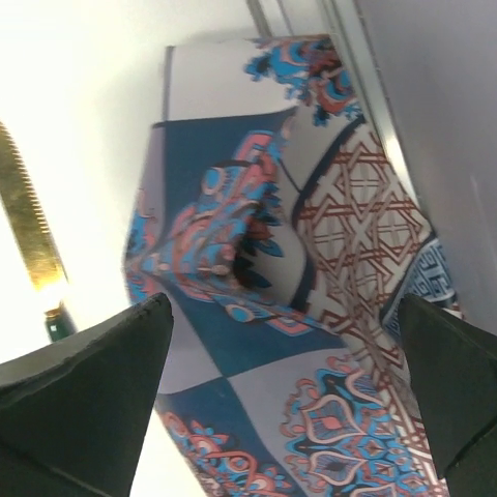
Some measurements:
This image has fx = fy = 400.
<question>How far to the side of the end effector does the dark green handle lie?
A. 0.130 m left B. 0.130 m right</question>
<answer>A</answer>
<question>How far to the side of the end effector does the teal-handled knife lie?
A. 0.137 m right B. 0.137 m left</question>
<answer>B</answer>
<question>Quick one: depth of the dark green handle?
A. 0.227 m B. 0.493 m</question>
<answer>A</answer>
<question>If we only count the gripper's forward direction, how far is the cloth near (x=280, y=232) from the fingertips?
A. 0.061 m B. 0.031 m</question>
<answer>B</answer>
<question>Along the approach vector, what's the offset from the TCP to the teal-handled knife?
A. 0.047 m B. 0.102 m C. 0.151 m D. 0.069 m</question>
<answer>D</answer>
